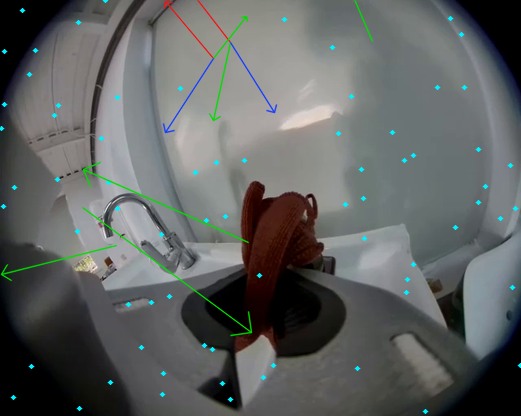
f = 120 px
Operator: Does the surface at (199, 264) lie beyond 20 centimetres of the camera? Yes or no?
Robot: yes
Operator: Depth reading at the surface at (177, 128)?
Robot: 41.1 centimetres
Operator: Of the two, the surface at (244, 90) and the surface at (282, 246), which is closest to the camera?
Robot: the surface at (282, 246)
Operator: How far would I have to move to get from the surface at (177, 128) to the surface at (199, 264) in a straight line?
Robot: 53.2 centimetres
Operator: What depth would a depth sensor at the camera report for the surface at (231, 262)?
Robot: 27.7 centimetres
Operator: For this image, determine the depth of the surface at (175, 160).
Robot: 47.6 centimetres
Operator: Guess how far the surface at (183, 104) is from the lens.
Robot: 36.2 centimetres
